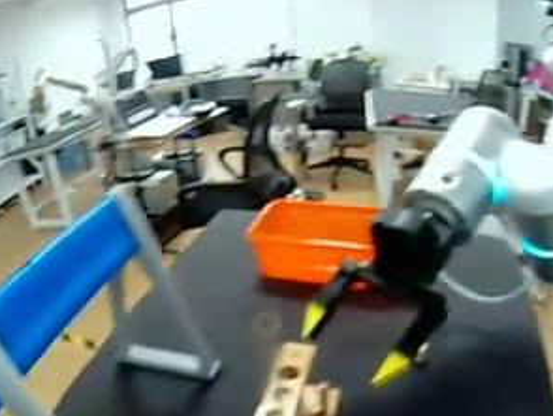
<question>Please report the distance between the lens and pixel (358, 366). [meters] Digits only.</question>
<answer>0.50</answer>
<question>I'd like to know which is nearer the camera: pixel (123, 10) or pixel (175, 336).</question>
<answer>pixel (175, 336)</answer>
<question>What's the depth to pixel (239, 115) (meters)? Digits only.</question>
<answer>5.38</answer>
<question>What is the depth value of pixel (266, 185) (meters)? Digits only.</question>
<answer>1.73</answer>
<question>How far does the camera sit from pixel (44, 209) (meters)? Digits only.</question>
<answer>3.60</answer>
